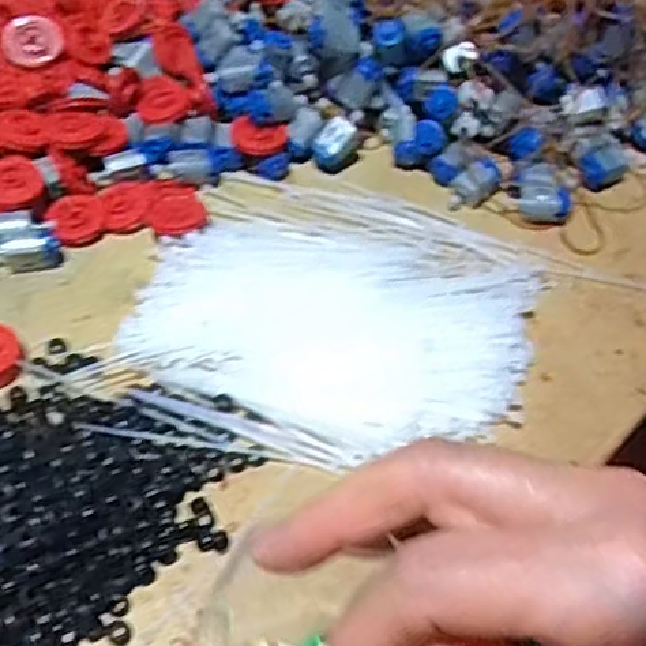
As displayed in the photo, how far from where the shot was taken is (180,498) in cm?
35.8

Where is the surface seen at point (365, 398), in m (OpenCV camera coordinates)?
(0.020, 0.035, 0.382)

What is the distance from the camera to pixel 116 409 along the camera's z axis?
1.242 ft

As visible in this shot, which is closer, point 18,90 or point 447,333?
point 447,333

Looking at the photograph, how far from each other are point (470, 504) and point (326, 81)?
1.164ft

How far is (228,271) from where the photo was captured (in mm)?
425

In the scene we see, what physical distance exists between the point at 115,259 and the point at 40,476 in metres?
0.14

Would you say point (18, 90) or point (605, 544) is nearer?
point (605, 544)

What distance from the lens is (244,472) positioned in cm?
36.9

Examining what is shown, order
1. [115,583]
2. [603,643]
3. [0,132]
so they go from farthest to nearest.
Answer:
[0,132]
[115,583]
[603,643]

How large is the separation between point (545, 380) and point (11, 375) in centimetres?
25.6

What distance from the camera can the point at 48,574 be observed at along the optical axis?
32.2 cm

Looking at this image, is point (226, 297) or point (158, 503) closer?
point (158, 503)

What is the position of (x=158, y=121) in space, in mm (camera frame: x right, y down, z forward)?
(-96, -117, 486)

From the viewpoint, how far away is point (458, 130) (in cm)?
48.4

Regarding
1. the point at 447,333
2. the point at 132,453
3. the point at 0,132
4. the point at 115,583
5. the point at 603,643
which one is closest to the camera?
the point at 603,643

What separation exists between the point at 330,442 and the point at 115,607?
115mm

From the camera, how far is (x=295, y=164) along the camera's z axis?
0.49 m

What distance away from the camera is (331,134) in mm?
478

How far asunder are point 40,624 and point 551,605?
0.22 metres

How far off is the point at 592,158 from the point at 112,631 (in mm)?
358

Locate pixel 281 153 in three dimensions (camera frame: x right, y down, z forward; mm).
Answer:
(-24, -97, 475)

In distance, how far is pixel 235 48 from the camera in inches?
19.38
